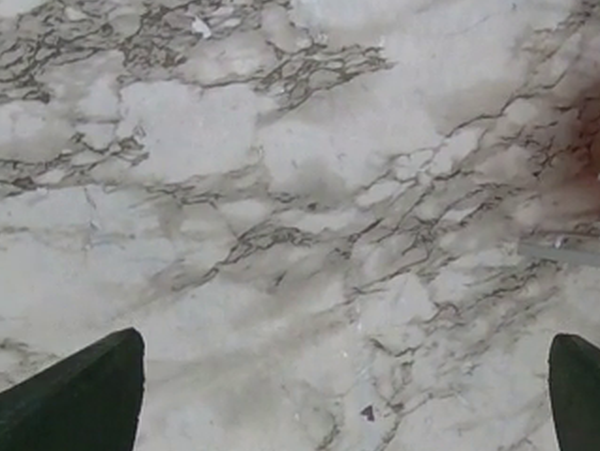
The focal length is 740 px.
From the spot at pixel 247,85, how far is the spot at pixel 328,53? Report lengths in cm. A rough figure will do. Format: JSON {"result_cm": 4}
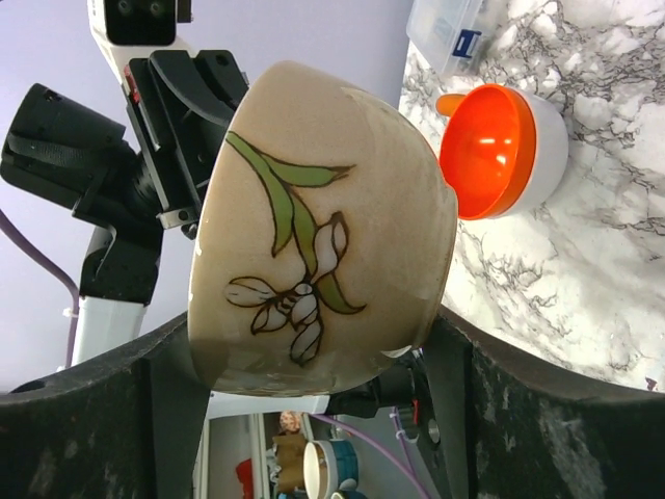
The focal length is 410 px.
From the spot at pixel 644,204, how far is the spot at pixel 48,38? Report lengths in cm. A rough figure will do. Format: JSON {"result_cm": 72}
